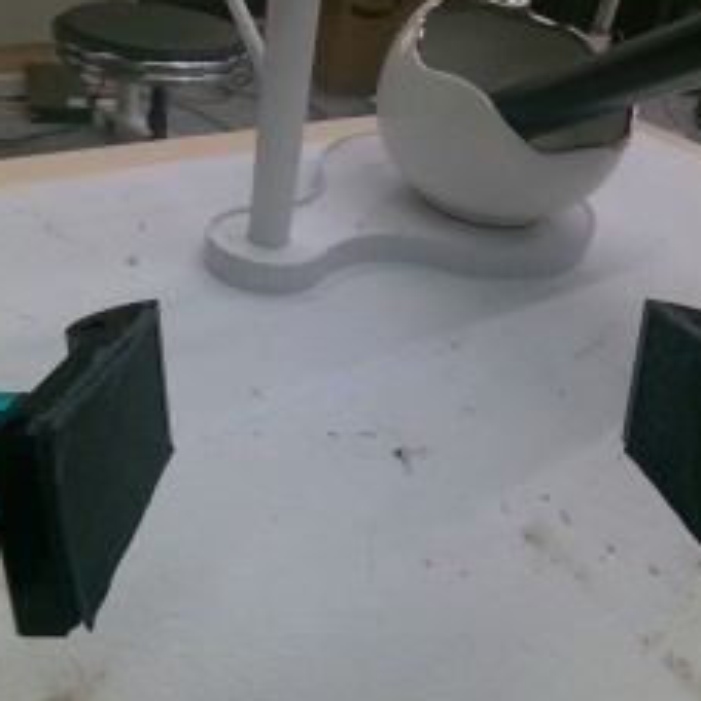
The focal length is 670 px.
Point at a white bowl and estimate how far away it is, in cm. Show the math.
Location: (495, 177)
Edges: (407, 21), (586, 200)
Apparent size = √((586 − 407)² + (200 − 21)²) = 253 px
Actual size ≈ 12.8 cm
Distance from the camera = focal length × actual size ÷ apparent size = 670 × 12.8 ÷ 253 = 33.9 cm
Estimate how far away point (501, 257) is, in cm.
34.6
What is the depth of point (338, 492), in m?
0.219
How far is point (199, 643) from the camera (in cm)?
17.1
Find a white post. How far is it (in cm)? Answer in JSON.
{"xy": [282, 174], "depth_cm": 29.6}
